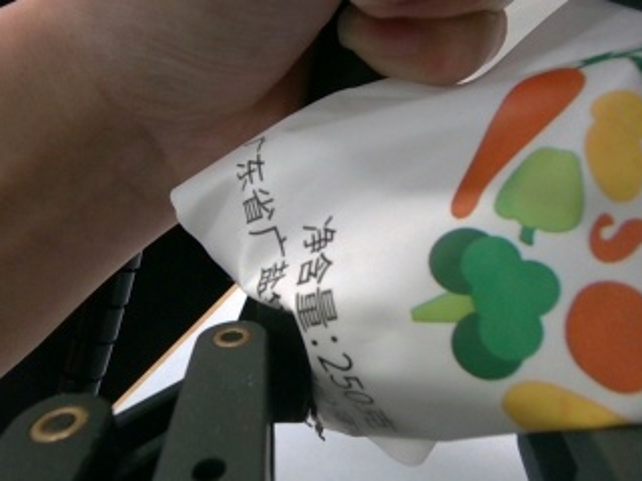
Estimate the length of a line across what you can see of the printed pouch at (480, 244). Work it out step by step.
Real size ~ 5.6 cm
Edge pixels: (467, 86), (497, 434)
Apparent size = sqrt((497 - 467)**2 + (434 - 86)**2) = 349 px
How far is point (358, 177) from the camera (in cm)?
7.7
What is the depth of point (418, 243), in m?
0.068
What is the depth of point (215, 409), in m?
0.061
